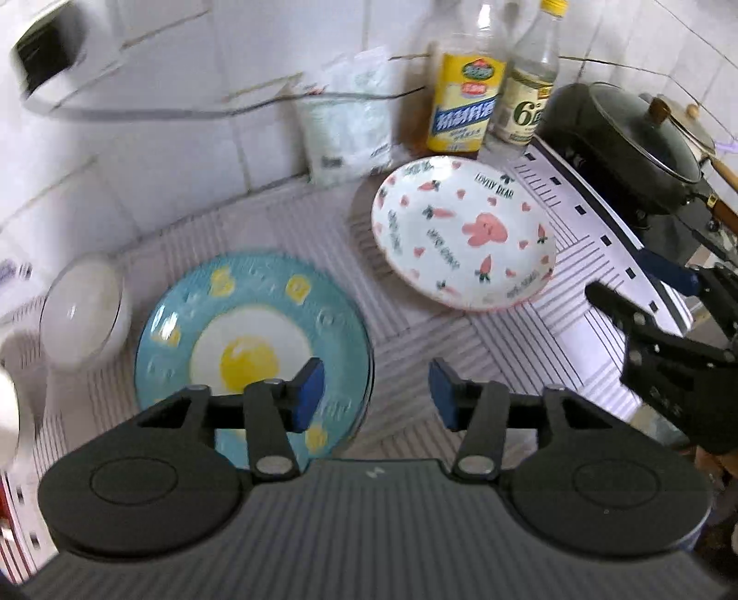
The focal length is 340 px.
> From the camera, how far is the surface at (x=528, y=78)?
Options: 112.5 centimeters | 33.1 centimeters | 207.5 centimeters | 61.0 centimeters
33.1 centimeters
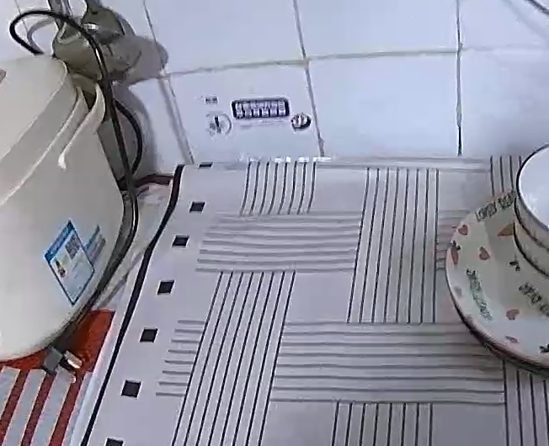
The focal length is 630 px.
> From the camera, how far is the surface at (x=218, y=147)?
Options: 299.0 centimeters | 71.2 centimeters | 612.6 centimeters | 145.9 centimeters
71.2 centimeters
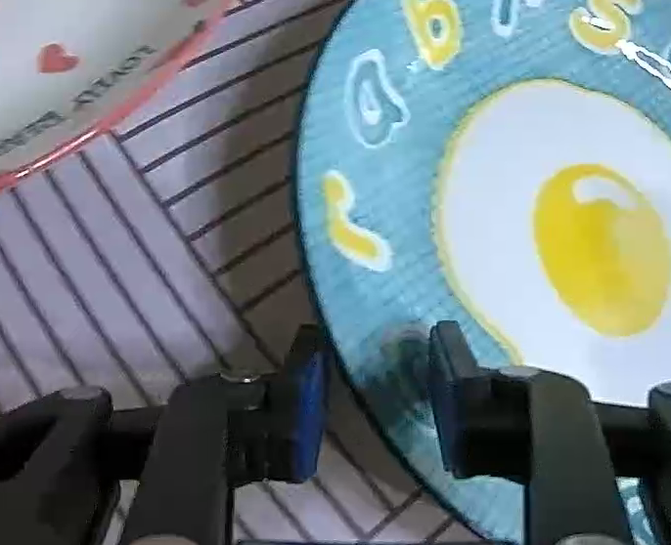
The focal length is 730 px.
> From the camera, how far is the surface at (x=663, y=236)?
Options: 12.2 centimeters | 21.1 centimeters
21.1 centimeters
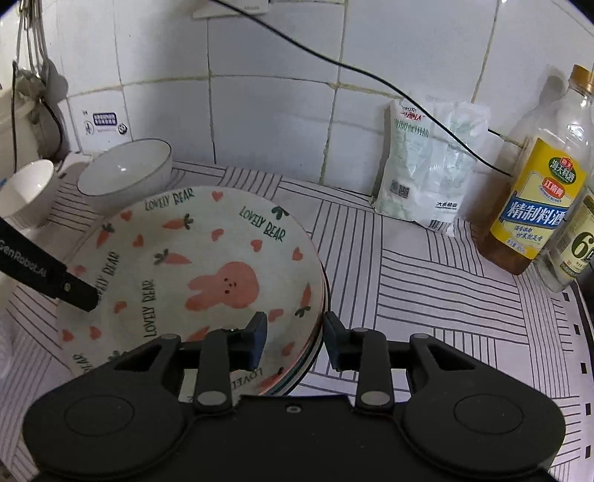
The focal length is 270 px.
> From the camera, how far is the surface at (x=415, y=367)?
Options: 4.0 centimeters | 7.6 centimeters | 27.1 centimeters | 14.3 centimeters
7.6 centimeters
